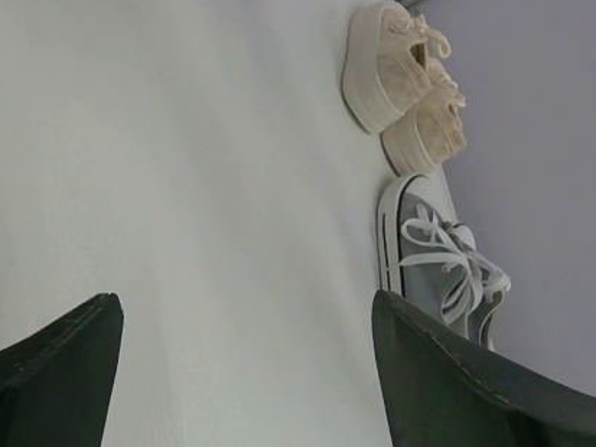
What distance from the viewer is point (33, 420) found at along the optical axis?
0.284ft

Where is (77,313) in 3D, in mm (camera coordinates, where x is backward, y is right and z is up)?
(-123, -50, -21)

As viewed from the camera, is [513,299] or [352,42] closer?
[352,42]

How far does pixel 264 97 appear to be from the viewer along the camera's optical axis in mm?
533

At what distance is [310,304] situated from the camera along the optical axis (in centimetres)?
48.8

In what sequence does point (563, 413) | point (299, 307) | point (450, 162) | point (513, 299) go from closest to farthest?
1. point (563, 413)
2. point (299, 307)
3. point (513, 299)
4. point (450, 162)

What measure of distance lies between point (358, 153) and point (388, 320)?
1.778 feet

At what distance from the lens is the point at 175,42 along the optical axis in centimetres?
44.9

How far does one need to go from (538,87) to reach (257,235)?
0.618m

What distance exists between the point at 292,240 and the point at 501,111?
1.828ft

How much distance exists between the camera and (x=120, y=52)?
0.393m

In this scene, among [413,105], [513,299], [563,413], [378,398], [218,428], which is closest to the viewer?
[563,413]

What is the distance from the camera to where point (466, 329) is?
58.3 cm

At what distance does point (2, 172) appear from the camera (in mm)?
290

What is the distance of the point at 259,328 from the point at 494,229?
22.86 inches

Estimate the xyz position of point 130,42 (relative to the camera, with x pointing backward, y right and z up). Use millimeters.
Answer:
(-405, -123, 133)

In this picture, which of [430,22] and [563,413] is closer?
[563,413]

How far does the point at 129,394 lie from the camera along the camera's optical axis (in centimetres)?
31.2

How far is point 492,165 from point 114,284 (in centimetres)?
72.3

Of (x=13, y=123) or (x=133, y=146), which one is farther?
(x=133, y=146)

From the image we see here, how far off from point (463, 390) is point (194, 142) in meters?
0.369

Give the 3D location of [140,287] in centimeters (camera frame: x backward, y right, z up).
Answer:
(-34.2, -9.8, -4.0)

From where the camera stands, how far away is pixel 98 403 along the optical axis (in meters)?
0.123
